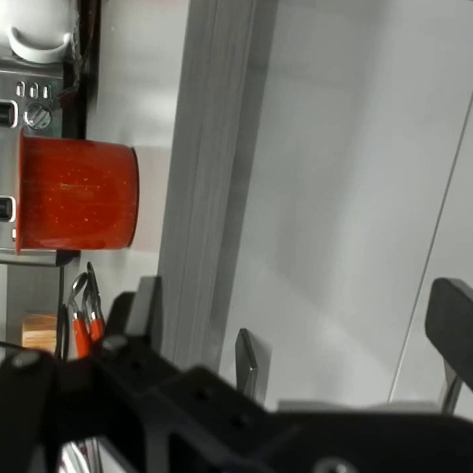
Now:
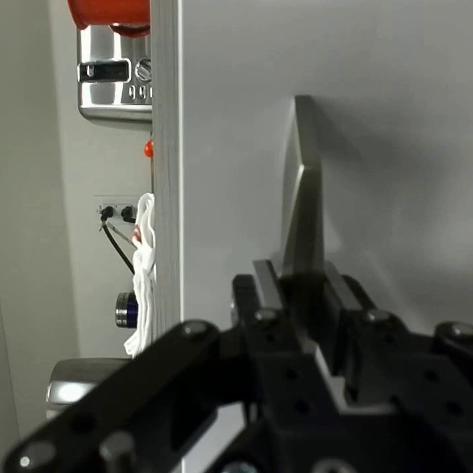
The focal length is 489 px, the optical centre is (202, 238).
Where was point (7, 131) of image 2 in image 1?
out of view
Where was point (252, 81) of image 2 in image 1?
out of view
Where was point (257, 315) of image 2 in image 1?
on the gripper
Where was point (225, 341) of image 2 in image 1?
on the gripper
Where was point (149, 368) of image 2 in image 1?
on the gripper
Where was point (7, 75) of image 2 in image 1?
out of view
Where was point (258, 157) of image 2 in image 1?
out of view
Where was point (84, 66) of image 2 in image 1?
out of view
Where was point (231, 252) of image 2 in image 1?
out of view
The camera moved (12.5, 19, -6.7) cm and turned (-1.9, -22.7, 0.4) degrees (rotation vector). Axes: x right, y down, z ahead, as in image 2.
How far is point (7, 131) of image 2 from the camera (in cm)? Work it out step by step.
Same point in image 1: out of view, so can't triangulate
Estimated depth: about 101.1 cm
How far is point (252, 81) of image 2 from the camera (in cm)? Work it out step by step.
Same point in image 1: out of view, so can't triangulate
Estimated depth: about 15.7 cm
